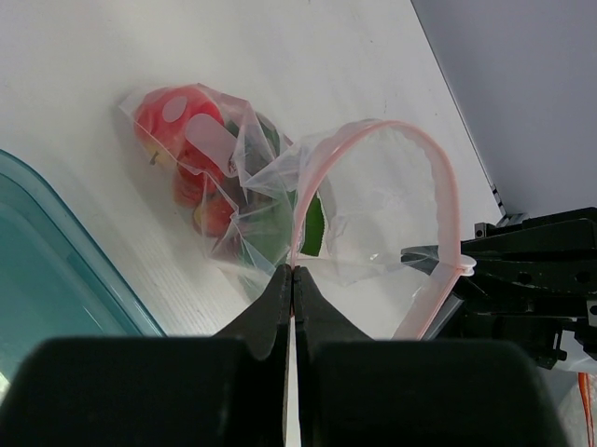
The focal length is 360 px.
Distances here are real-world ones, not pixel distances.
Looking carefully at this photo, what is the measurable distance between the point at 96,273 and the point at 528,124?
0.743 meters

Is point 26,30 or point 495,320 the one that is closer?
point 26,30

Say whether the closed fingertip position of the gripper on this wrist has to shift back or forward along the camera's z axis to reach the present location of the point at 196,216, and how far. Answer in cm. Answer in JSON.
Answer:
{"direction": "forward", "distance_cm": 23.8}

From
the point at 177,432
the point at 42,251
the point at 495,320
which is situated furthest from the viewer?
the point at 495,320

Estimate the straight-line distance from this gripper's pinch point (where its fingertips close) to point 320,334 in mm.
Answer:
71

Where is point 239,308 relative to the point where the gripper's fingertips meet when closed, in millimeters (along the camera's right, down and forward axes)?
(-67, 74, 263)

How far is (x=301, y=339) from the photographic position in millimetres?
76

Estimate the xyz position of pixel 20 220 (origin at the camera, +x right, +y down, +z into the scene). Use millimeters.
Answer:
(-239, -6, 307)

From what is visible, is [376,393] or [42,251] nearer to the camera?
[376,393]

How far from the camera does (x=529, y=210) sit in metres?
0.761

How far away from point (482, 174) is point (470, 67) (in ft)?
0.682

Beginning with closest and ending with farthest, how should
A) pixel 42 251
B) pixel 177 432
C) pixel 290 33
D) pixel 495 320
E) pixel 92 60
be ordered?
pixel 177 432
pixel 42 251
pixel 92 60
pixel 290 33
pixel 495 320

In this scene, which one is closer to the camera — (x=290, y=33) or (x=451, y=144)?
(x=290, y=33)

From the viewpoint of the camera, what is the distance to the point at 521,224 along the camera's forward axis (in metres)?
0.276

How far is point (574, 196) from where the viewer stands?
68.5cm

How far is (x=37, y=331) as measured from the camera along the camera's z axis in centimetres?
31.3

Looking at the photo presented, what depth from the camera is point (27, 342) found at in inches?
12.15

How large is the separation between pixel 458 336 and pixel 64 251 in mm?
564

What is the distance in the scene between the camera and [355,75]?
537mm

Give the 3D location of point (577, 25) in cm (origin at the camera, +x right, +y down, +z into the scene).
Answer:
(42.7, -31.0, 55.5)

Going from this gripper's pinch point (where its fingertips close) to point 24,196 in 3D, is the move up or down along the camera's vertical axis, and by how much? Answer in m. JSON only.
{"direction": "up", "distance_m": 0.041}

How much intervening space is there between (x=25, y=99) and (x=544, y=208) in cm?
85.6

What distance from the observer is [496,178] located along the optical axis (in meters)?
0.772

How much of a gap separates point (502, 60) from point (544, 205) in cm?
30.1

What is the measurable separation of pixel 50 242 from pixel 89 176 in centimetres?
7.4

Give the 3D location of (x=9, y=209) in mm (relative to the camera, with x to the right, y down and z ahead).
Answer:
(-239, -15, 296)

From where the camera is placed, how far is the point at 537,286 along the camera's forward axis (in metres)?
0.244
